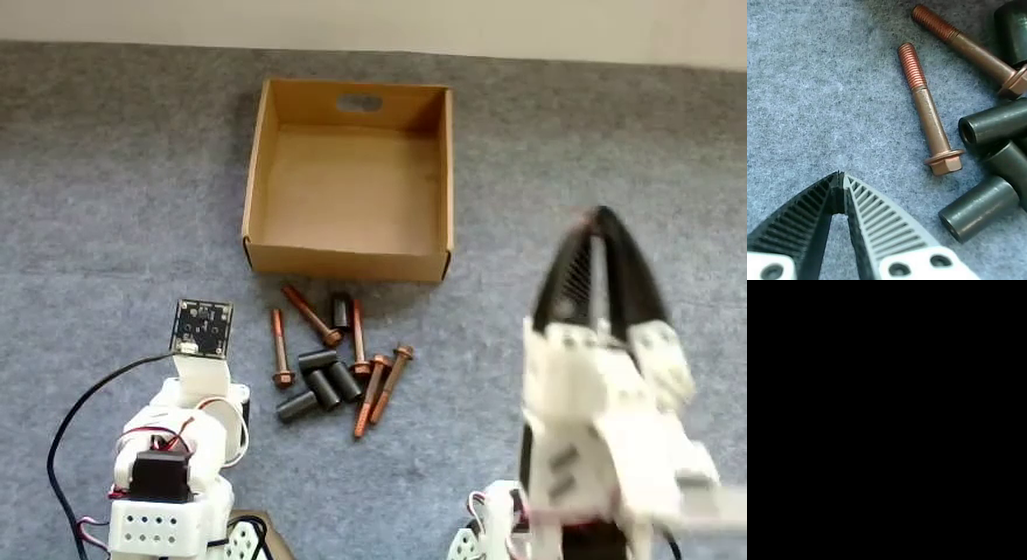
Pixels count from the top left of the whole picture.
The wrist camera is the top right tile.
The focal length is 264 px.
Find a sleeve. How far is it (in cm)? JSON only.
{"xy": [979, 207], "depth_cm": 11.6}
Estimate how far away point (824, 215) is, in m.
0.10
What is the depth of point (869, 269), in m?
0.07
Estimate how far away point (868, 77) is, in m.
0.14
